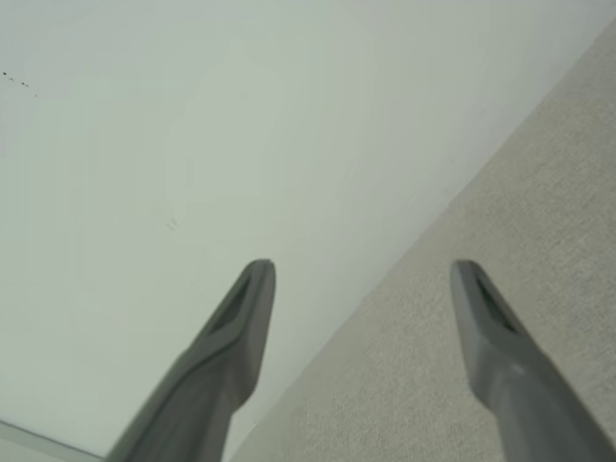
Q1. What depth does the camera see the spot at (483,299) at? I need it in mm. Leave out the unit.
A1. 89

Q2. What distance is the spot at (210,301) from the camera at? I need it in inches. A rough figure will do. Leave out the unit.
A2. 30

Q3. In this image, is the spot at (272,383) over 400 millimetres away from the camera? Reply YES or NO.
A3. YES

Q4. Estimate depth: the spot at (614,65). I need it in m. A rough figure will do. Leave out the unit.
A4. 0.30

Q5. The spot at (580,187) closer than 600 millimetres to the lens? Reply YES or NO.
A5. YES

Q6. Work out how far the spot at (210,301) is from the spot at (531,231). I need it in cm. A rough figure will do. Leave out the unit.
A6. 58

